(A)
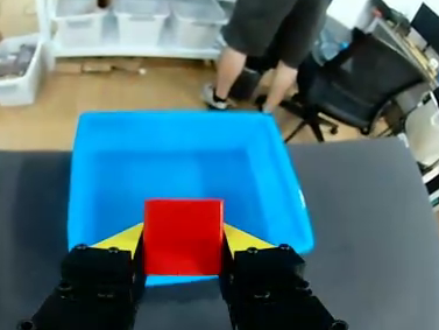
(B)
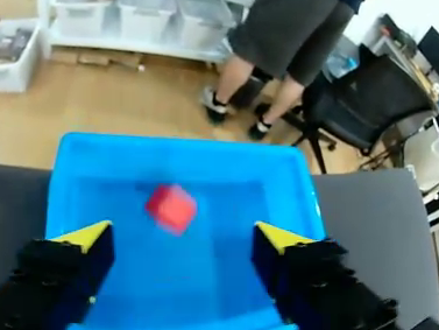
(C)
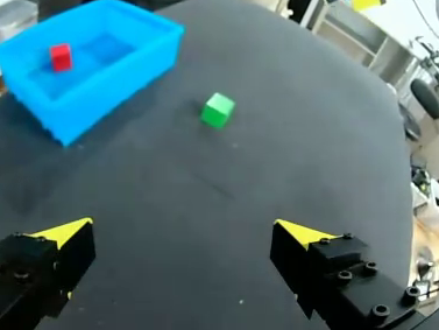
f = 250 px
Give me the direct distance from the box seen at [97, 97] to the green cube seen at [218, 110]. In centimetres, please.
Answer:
15 cm
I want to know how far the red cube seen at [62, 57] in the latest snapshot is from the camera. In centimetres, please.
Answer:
27 cm
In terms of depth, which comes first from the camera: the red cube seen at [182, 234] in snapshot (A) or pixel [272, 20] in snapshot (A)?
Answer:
the red cube seen at [182, 234] in snapshot (A)
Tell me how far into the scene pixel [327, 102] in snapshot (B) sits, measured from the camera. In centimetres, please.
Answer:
95 cm
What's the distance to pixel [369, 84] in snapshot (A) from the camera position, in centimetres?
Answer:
93 cm
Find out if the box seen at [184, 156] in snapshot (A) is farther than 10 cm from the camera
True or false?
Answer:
true
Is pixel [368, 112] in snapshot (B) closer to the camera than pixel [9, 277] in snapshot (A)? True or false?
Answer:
false
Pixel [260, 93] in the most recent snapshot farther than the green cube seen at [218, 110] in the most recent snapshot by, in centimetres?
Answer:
9 cm
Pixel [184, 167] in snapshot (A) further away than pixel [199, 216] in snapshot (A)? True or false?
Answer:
true
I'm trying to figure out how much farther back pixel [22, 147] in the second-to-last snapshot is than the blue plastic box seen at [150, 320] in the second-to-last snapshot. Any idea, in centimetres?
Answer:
64 cm
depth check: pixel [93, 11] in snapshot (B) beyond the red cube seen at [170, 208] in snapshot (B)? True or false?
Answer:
true
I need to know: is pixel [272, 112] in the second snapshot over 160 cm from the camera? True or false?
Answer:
false
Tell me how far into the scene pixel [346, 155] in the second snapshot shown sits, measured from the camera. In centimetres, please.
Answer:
168 cm
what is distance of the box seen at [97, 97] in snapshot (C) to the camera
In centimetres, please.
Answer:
24 cm
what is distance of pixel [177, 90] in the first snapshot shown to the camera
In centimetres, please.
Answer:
135 cm
